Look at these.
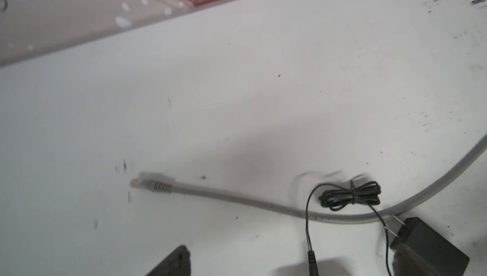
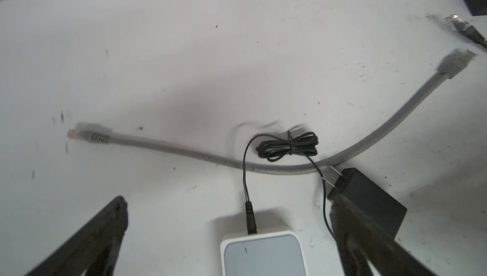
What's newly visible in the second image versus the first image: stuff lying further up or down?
Down
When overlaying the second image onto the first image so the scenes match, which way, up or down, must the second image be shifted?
Down
